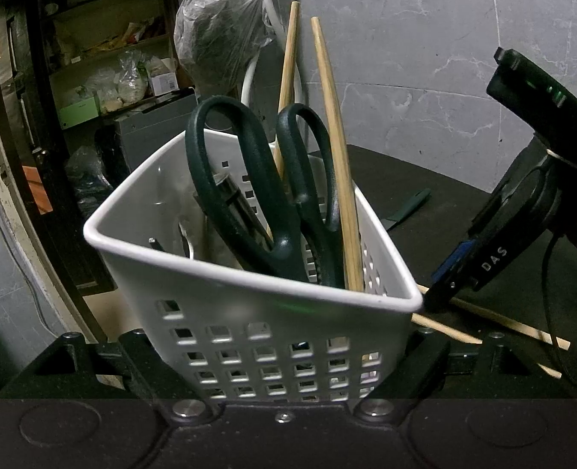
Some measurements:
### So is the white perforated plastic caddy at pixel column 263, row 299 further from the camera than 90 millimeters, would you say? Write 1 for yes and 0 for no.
0

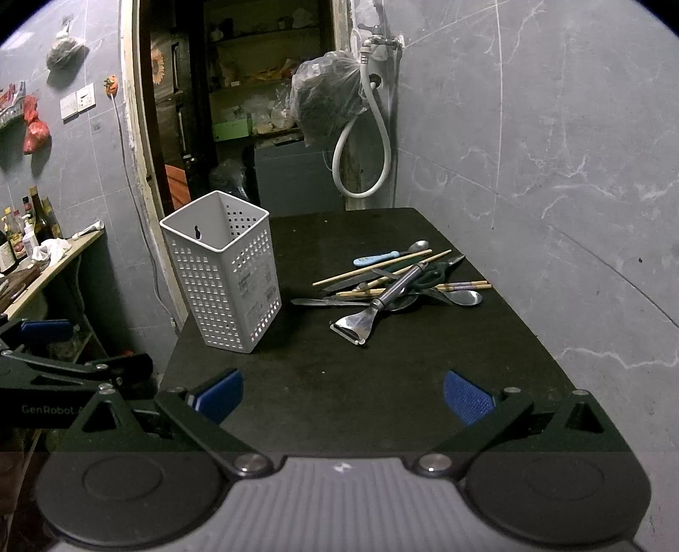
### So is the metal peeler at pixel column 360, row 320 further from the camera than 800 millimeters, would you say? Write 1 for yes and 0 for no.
0

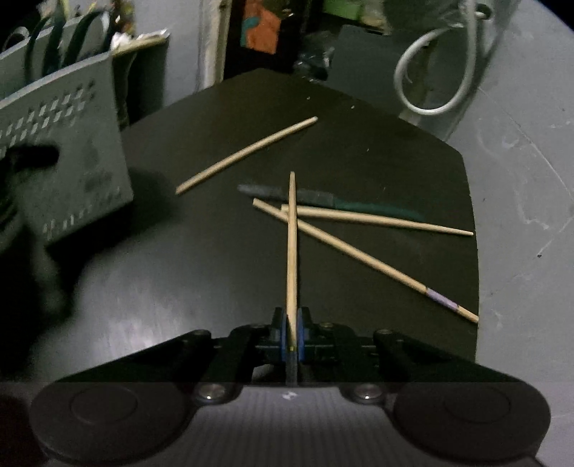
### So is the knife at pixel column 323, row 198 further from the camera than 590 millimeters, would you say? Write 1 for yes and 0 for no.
0

